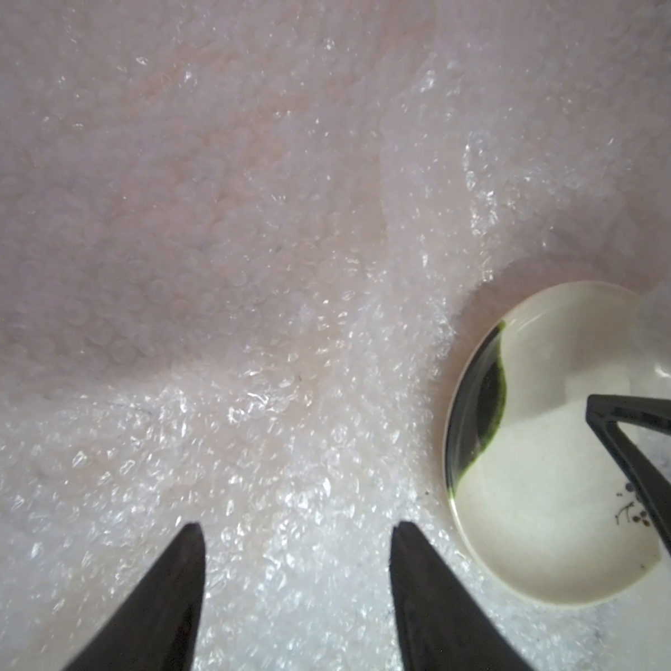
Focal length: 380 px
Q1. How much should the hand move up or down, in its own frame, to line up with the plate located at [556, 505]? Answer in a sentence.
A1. For the arm to point straight at the plate located at [556, 505], its up/down shift in the gripper's frame is 8.0cm down.

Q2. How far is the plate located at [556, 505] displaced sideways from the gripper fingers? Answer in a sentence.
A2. Measured sideways from the fingers, the position of the plate located at [556, 505] is 13.9cm right.

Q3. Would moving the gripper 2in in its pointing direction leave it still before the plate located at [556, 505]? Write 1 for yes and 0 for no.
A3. 1

